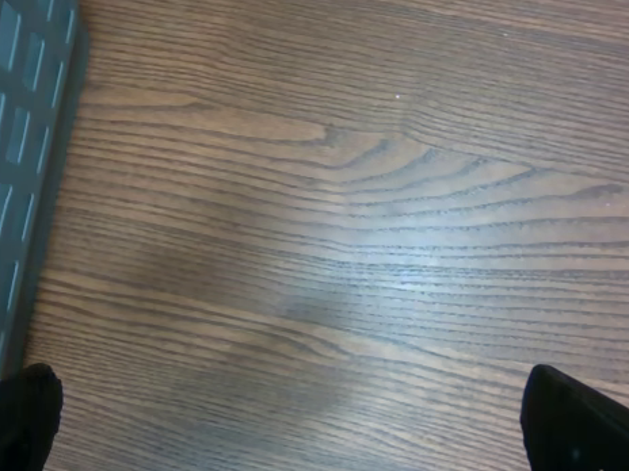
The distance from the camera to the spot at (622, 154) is 11 inches.
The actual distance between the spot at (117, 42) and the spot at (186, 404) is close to 9 inches.
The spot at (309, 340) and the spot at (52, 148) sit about 7 inches from each other.
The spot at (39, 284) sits 10 inches from the camera.
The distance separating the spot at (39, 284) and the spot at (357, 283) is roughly 8 inches.
